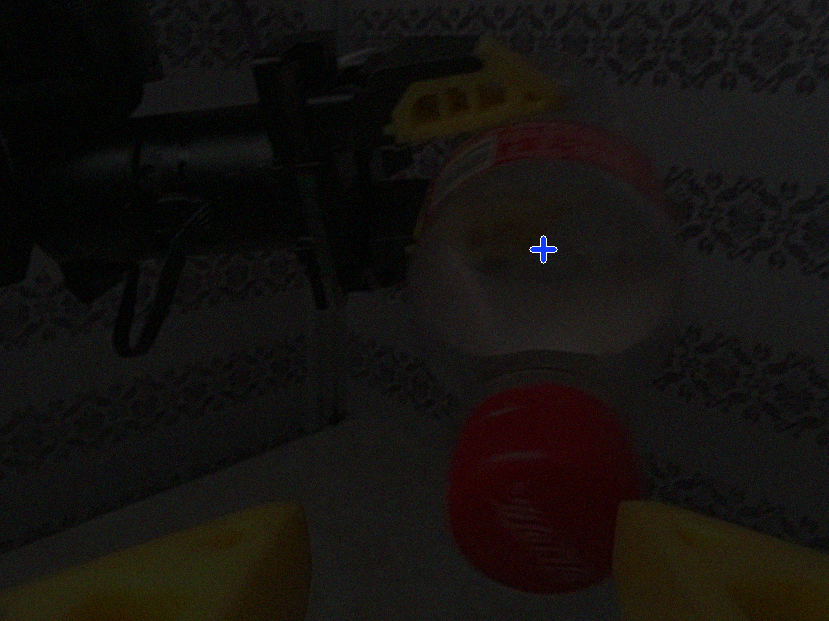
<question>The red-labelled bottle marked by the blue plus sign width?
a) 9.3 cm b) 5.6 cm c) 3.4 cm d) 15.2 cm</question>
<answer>b</answer>
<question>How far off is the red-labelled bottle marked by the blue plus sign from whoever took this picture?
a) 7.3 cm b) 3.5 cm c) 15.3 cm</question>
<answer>c</answer>
